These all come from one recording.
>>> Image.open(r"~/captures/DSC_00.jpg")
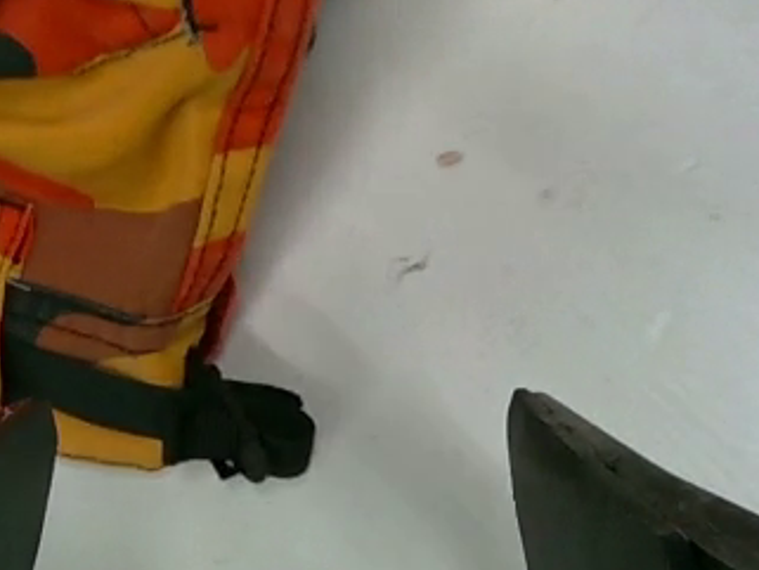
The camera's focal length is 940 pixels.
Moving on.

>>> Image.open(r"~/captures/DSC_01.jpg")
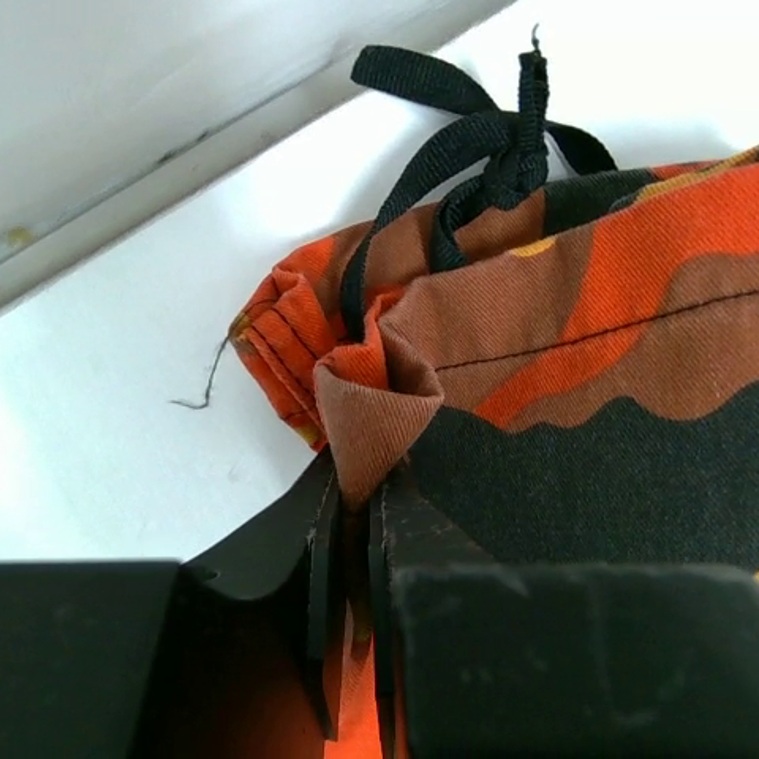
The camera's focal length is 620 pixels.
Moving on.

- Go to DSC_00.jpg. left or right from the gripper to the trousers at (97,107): left
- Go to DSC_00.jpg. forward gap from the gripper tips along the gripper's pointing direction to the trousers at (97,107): 0.059 m
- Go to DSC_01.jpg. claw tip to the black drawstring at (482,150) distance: 0.076 m
